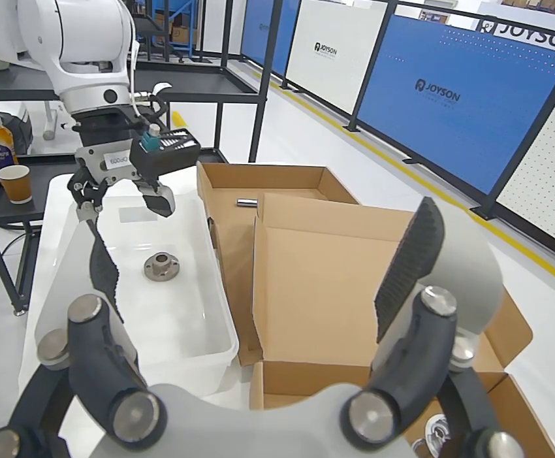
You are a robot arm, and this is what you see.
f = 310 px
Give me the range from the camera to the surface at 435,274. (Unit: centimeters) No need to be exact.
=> 8 centimeters
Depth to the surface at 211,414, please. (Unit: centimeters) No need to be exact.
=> 6 centimeters
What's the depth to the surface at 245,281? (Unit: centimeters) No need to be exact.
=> 45 centimeters
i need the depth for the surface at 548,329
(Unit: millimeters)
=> 1322 millimeters
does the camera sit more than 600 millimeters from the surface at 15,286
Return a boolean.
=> true
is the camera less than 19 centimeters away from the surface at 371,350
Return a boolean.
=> false
